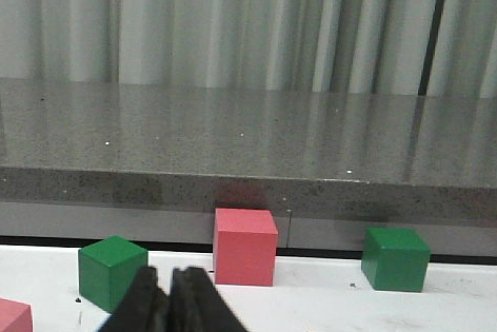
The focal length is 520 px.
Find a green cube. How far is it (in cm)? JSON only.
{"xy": [397, 256], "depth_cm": 51.5}
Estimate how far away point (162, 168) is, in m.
0.582
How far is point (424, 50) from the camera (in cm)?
112.5
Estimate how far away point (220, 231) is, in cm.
50.9
